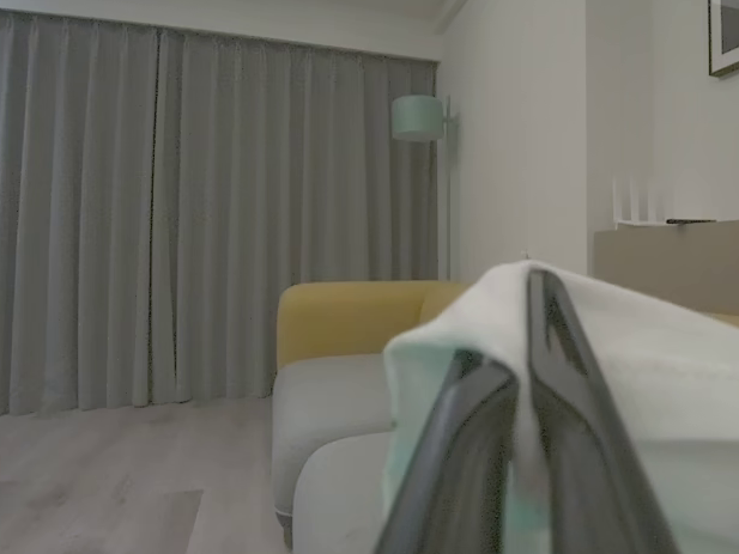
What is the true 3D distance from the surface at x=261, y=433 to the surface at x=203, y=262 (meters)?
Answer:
1.14 metres.
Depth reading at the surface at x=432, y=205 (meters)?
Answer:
3.67 metres.
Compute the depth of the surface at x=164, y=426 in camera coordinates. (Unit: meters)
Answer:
3.00 metres.
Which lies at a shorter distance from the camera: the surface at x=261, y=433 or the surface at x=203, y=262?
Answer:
The surface at x=261, y=433.
